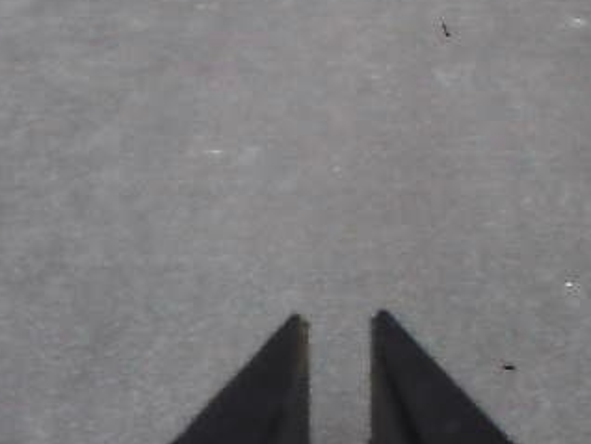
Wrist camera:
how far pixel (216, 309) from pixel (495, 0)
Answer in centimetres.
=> 29 centimetres.
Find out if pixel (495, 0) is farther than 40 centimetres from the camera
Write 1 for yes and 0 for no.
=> 1
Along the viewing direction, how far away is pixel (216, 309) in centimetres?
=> 30 centimetres.
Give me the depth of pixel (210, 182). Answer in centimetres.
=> 36 centimetres.
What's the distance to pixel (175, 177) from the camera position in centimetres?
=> 36 centimetres.
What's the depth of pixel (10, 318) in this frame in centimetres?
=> 30 centimetres.
